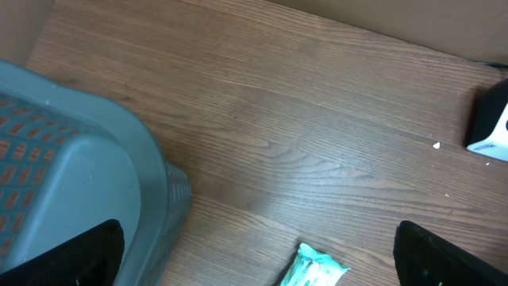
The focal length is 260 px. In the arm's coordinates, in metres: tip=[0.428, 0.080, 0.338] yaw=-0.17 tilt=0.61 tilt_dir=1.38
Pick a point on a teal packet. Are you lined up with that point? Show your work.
Teal packet: pixel (314, 270)
Spot straight below the gripper: (251, 194)
Gap right in the image ≈ 0.096 m
Gap up in the image ≈ -0.111 m
Image right, in the arm's axes = (cos(yaw), sin(yaw)) = (cos(-0.17), sin(-0.17)) = (0.986, -0.169)
Image up, in the arm's axes = (-sin(yaw), cos(yaw)) = (0.169, 0.986)
Move = gap right · image right + gap up · image up = 0.096 · (0.986, -0.169) + (-0.111) · (0.169, 0.986) = (0.076, -0.126) m
New position = tip + move = (0.428, 0.080) + (0.076, -0.126) = (0.504, -0.046) m
Distance to move = √(0.076² + (-0.126)²) = 0.147 m
Lined up (within 0.02 m)? 0.147 ≥ 0.02, so no
